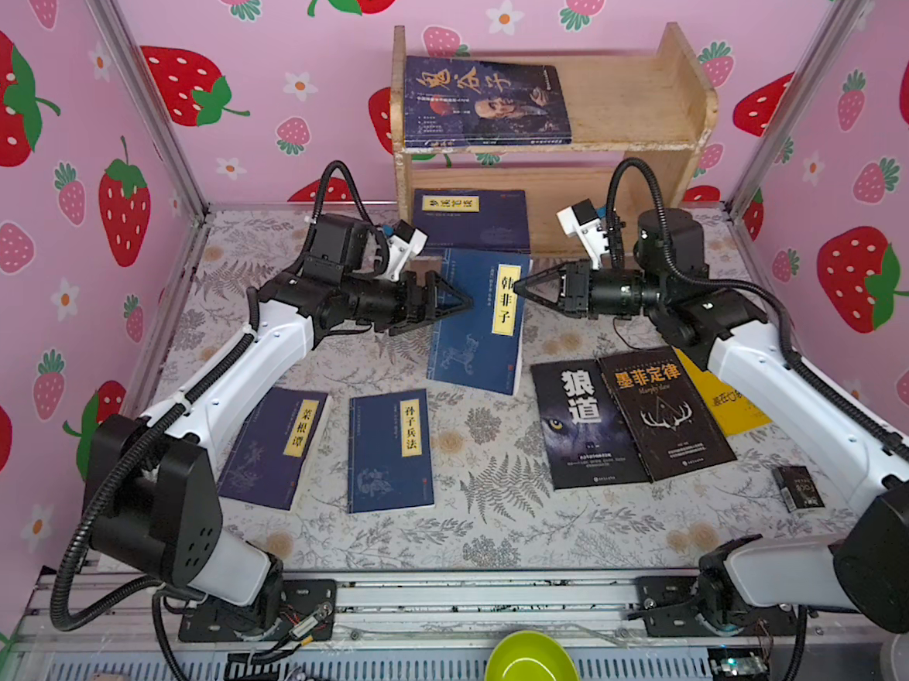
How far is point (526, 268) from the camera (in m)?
0.739
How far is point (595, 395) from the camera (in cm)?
93.8
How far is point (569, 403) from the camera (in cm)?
93.0
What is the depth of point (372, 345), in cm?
102.1
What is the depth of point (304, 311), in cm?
58.5
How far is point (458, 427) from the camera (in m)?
0.922
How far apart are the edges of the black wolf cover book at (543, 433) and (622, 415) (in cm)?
13.4
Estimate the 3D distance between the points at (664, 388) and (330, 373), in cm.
57.0
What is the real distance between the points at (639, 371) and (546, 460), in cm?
22.6
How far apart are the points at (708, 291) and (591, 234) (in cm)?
15.1
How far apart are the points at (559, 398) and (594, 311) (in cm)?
30.4
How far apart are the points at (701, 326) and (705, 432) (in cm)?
41.5
